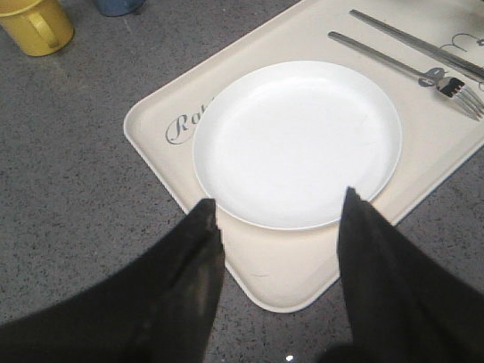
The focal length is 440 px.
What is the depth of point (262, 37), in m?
0.50
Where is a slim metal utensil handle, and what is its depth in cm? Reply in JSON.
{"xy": [474, 72], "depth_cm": 42.3}
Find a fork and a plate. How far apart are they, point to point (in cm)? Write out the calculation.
Fork: at (450, 86), depth ≈ 40.3 cm
Plate: at (299, 131), depth ≈ 40.6 cm
Offset across the image ≈ 14.4 cm
Depth offset = 40.6 − 40.3 = 0.3 cm
Distance = √(offset across the image² + depth offset²) = √(14.4² + 0.3²) = 14.4 cm
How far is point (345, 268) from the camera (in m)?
0.12
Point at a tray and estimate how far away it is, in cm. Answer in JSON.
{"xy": [284, 268], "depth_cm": 33.0}
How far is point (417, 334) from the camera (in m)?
0.07
